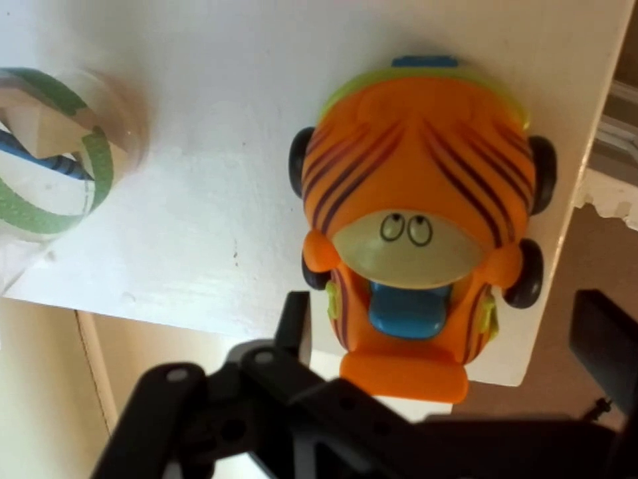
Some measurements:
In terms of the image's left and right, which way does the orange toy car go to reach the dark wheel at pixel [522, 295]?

right

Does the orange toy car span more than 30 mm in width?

Yes.

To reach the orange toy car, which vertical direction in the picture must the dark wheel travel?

up

